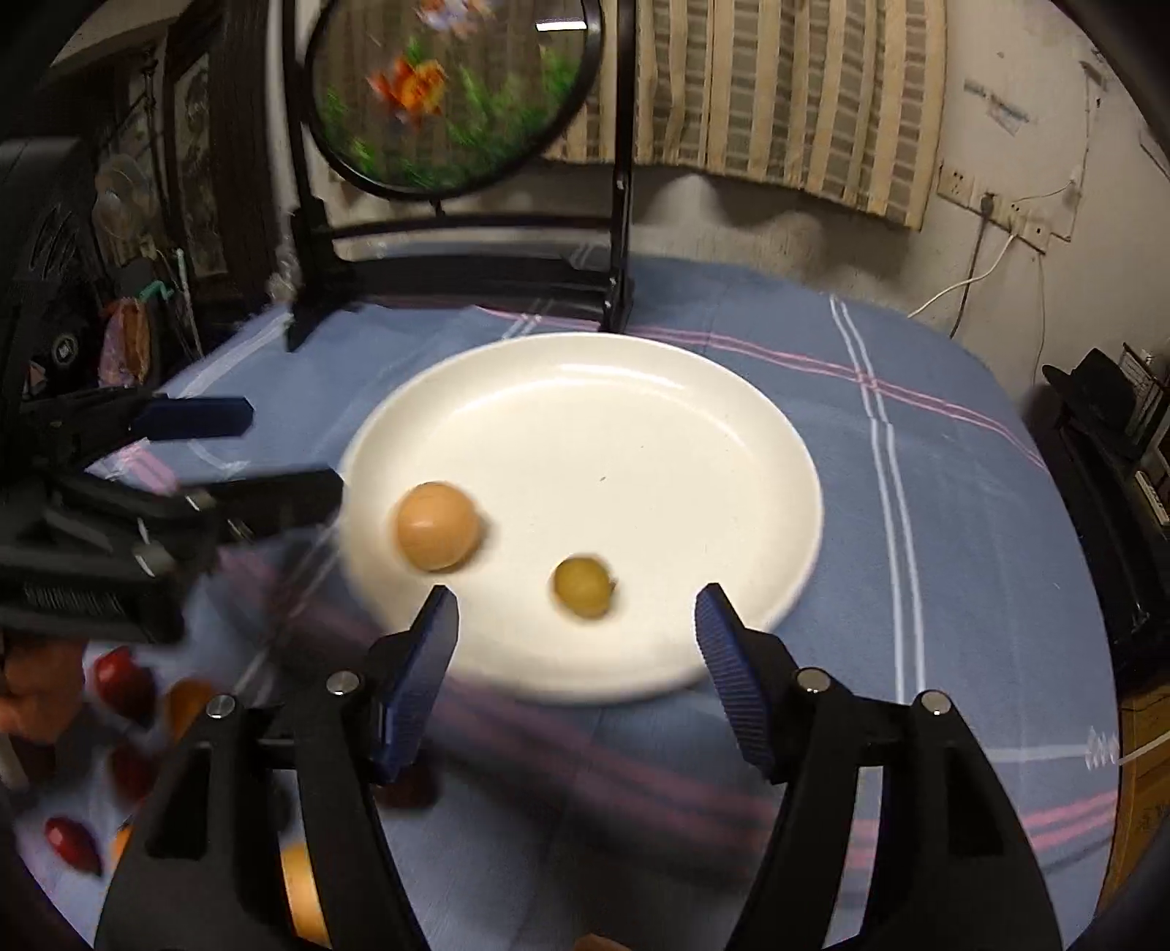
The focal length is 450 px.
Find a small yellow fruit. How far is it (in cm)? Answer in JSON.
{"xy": [583, 586], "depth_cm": 17.6}
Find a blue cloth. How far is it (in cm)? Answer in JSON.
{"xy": [623, 824], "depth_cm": 12.9}
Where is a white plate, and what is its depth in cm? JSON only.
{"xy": [627, 450], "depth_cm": 26.9}
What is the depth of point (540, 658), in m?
0.17
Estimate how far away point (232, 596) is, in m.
0.19
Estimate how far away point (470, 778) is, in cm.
14.3
